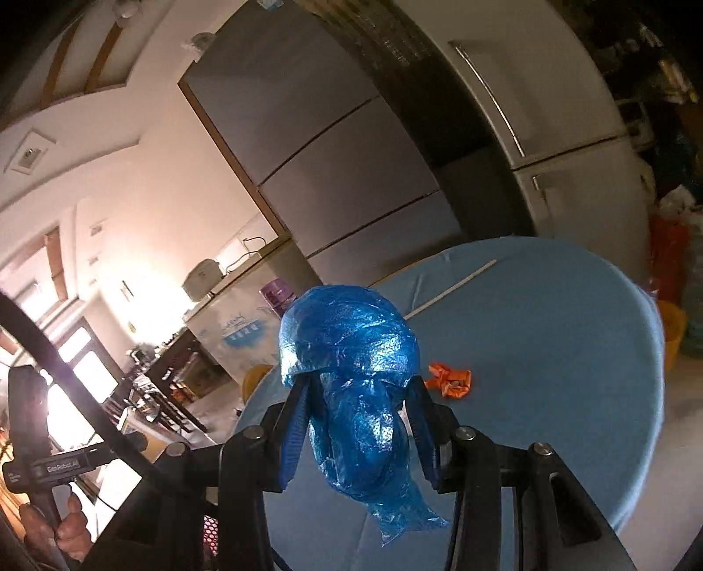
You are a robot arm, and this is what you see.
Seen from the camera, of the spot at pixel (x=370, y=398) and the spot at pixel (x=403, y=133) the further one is the spot at pixel (x=403, y=133).
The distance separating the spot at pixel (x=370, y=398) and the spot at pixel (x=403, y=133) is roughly 0.8 meters.
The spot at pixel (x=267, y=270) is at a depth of 1.2 meters.
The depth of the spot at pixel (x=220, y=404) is 2.3 meters.
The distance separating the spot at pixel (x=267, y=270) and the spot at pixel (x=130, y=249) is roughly 3.0 meters.
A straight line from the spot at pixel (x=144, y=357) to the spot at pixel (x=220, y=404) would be 2.7 meters long.
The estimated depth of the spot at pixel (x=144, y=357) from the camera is 3.7 meters.
